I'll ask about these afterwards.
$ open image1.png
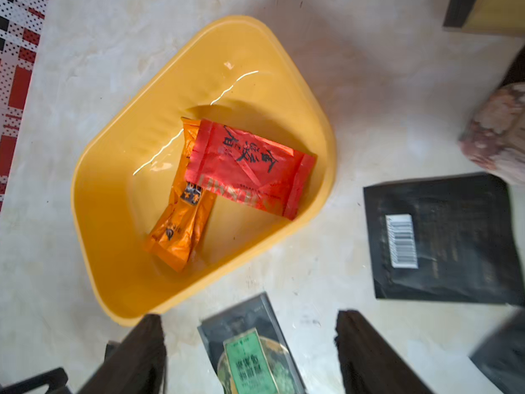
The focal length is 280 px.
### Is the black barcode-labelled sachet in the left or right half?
Right

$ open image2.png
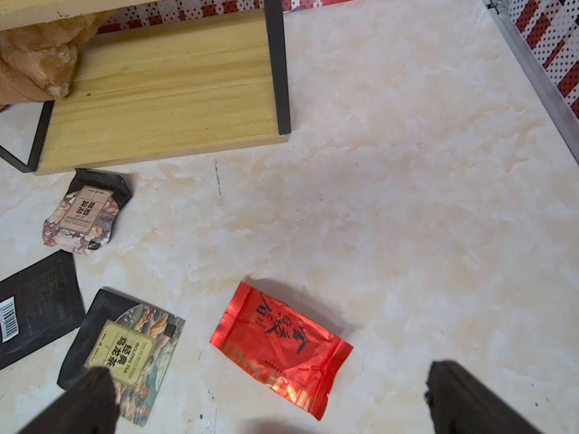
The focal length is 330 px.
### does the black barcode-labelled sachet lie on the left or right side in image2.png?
Left

